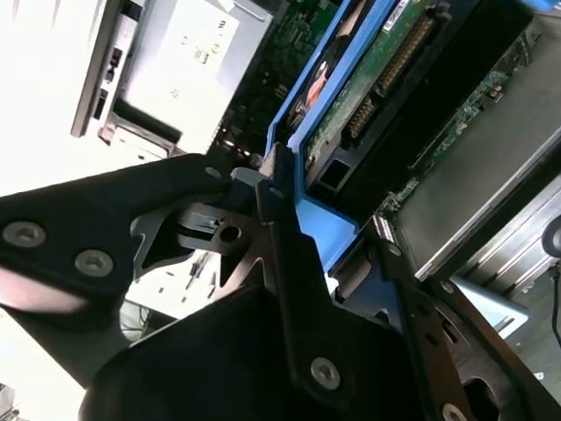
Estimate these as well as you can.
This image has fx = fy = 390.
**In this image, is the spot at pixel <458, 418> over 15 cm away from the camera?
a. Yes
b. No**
b

